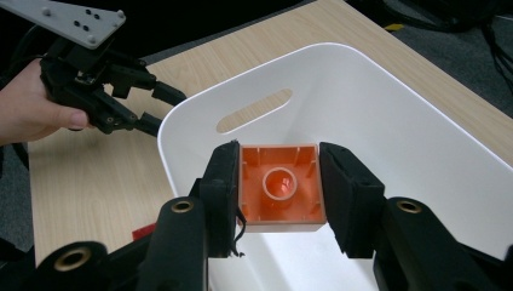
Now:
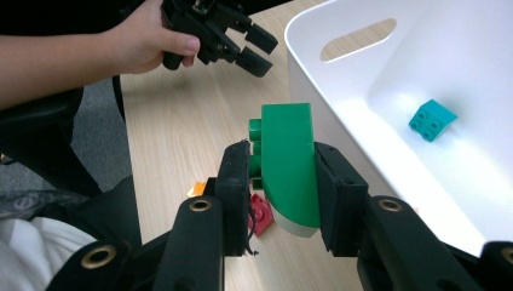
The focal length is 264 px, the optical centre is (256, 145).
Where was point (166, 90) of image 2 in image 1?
[79, 147]
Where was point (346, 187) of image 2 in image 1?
on the gripper
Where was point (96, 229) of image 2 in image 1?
out of view
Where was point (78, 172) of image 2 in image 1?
out of view
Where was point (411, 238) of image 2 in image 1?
on the gripper
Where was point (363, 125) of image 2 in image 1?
hidden
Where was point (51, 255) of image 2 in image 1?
out of view
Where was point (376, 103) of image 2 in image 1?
hidden
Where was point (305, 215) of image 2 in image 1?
moved
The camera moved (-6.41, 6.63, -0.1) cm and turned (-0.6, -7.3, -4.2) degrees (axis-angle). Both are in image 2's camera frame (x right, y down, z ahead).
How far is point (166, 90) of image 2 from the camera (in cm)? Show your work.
Same point in image 1: (79, 147)
Lens distortion: small
Without the rotation = (79, 147) rotated by (0.6, 7.3, 4.2) degrees = (124, 133)
Shift in y = 133 - 90 = 43 px
Pixels from centre = 133 - 145 = -12 px
Depth = (focal length * move down - pixels from centre * move ahead) / shift = (264 * 6.63 - (-12) * (-0.1)) / 43 = (1750.32 - 1.2) / 43 = 1749.12 / 43 = 40.7 cm
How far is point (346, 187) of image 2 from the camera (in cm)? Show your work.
Same point in image 1: it moves with the camera, so can't triangulate
Depth ≈ 7.2 cm
